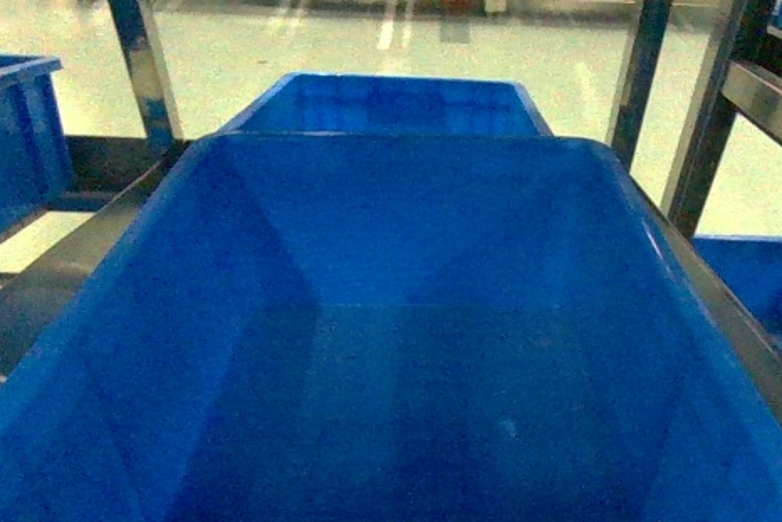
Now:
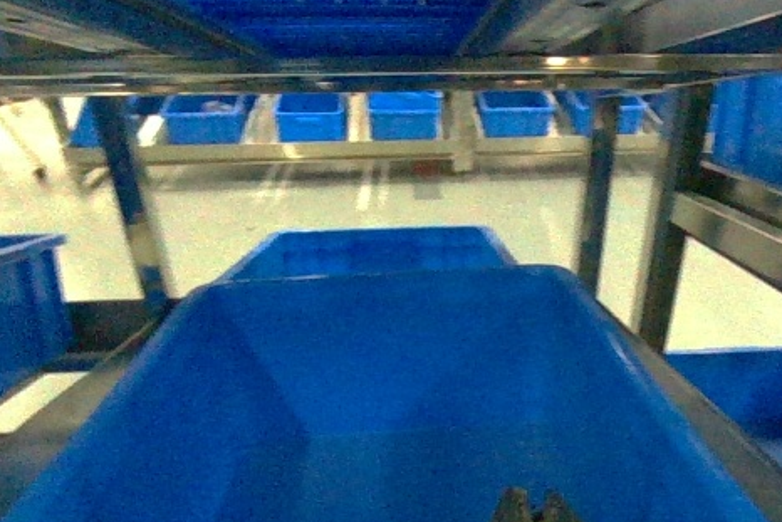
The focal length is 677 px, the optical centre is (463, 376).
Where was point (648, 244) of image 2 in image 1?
[692, 116]
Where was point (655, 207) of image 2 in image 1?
[706, 74]
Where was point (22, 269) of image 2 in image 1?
[15, 95]
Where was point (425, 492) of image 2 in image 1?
[435, 372]
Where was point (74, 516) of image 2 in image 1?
[74, 388]
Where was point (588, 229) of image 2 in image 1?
[628, 92]
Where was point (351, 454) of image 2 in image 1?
[362, 326]
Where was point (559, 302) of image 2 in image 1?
[594, 183]
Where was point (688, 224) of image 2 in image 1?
[740, 98]
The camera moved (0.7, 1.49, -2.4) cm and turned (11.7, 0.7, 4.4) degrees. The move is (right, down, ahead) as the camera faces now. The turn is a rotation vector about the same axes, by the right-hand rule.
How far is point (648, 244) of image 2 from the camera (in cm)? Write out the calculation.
Same point in image 1: (692, 116)
Lens distortion: small
Without the rotation = (692, 116) rotated by (-11.7, -0.7, -4.4) degrees = (656, 250)
Disparity in x = 656 − 648 = 8 px, too small to triangulate
Depth by eye ≈ 101.9 cm
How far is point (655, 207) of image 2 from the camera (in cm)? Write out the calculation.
Same point in image 1: (706, 74)
Lens distortion: small
Without the rotation = (706, 74) rotated by (-11.7, -0.7, -4.4) degrees = (664, 213)
Disparity in x = 664 − 655 = 9 px, too small to triangulate
Depth by eye ≈ 99.0 cm
